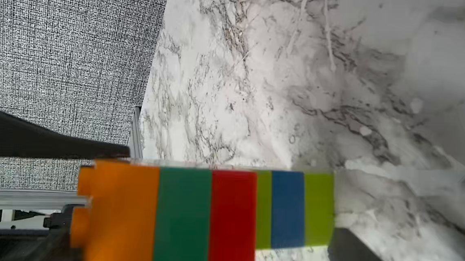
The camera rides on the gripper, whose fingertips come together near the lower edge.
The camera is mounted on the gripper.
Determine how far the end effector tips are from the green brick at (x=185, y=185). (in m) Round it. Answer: 0.02
